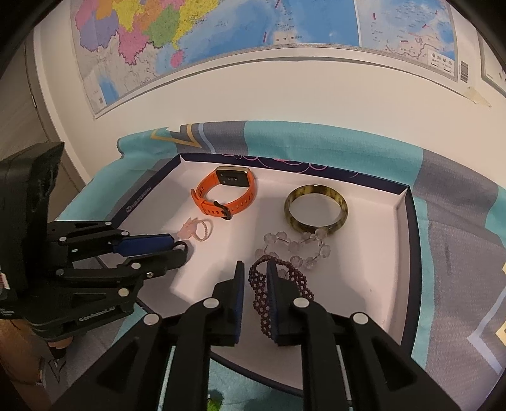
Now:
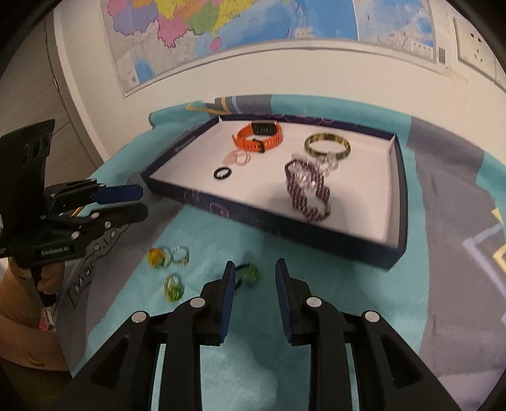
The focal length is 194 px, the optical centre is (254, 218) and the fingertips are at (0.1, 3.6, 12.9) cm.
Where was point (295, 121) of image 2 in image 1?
[274, 166]
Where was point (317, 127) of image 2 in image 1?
[302, 175]
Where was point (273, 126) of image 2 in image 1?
[243, 175]
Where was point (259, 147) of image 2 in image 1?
[224, 213]
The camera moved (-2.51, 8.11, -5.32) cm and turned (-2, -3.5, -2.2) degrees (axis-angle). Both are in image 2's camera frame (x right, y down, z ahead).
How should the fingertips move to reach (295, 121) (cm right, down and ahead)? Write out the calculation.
In image 1: (274, 166)
Lens distortion: too large to triangulate
Depth ≈ 25.9 cm
Right of the camera ≈ 6.2 cm
Down from the camera ≈ -14.4 cm
Offset = (right, down, depth) - fingertips = (6.2, -14.4, 25.9) - (0.1, 3.6, 12.9) = (6.1, -18.0, 13.0) cm
Between the fingers? no
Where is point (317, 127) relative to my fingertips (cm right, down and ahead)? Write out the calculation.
In image 1: (302, 175)
Lens distortion: too large to triangulate
Depth ≈ 24.7 cm
Right of the camera ≈ 9.1 cm
Down from the camera ≈ -13.1 cm
Offset = (right, down, depth) - fingertips = (9.1, -13.1, 24.7) - (0.1, 3.6, 12.9) = (9.0, -16.7, 11.8) cm
Between the fingers? no
